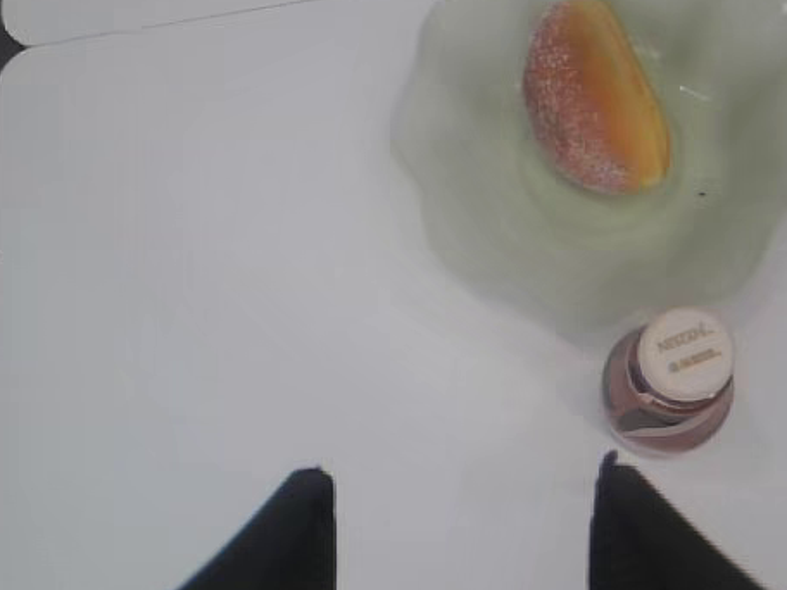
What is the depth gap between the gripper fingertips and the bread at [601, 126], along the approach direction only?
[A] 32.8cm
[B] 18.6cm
A
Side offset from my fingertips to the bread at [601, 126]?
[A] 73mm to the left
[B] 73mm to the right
B
